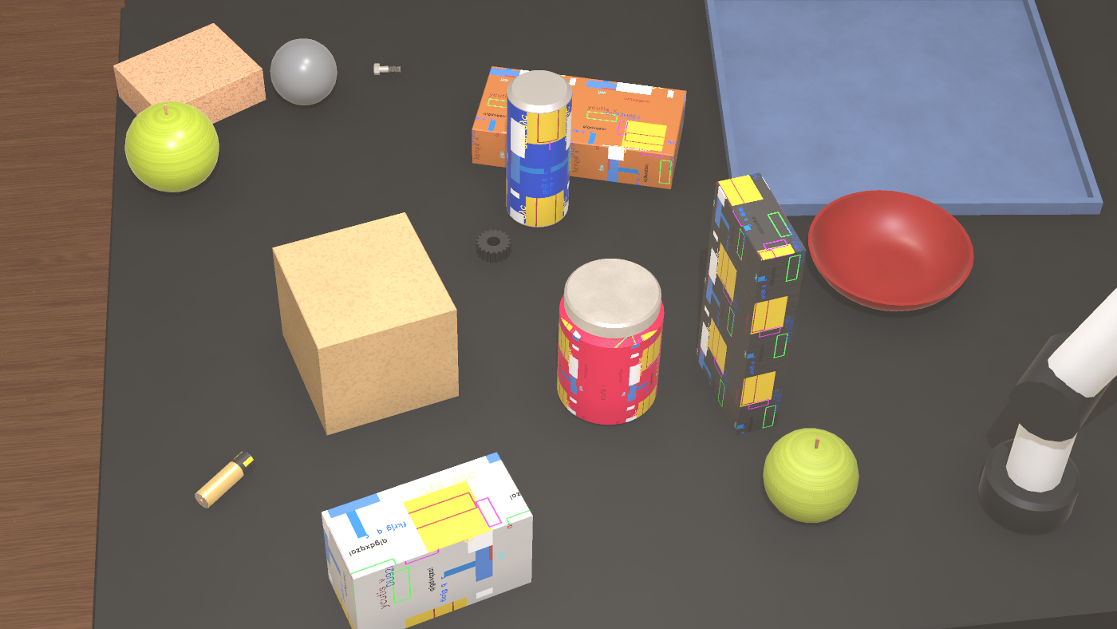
[request] How far into the scene is the point at (x=985, y=292), counting from the camera in m? Leave out the unit.
[reply] 1.54
[request] Range to the point at (x=408, y=31) in m? Leave out the unit.
[reply] 1.76
[request] Which one is farther, camera-wise: the bowl at (x=890, y=250) or the box at (x=429, y=545)?
[reply] bowl
